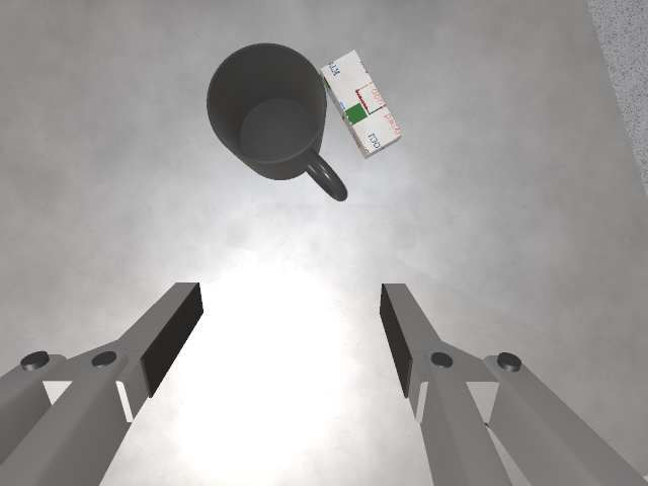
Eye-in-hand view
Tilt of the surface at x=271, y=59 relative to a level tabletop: 89°
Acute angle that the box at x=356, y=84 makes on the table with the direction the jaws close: 60°
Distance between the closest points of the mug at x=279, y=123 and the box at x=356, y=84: 0.8 inches
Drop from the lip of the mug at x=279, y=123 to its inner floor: 2.9 inches
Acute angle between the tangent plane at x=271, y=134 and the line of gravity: 90°
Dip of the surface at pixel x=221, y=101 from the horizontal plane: 89°
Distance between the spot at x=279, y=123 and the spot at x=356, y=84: 2.9 inches
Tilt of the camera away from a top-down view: 1°
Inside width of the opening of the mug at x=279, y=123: 3.0 inches
